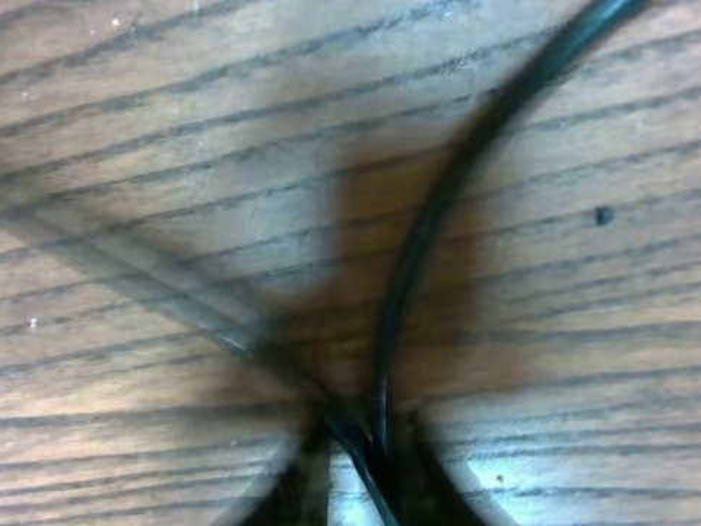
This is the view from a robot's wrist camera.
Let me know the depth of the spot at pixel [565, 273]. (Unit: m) It's roughly 0.085 m from the lens.
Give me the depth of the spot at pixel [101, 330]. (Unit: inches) Around 3.8 in.
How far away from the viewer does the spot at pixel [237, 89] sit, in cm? It's 8.4 cm away.
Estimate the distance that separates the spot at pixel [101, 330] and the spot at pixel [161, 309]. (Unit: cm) 1.4 cm or so.
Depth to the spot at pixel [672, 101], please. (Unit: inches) I'd say 3.0 in.
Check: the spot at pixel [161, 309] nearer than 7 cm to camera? no
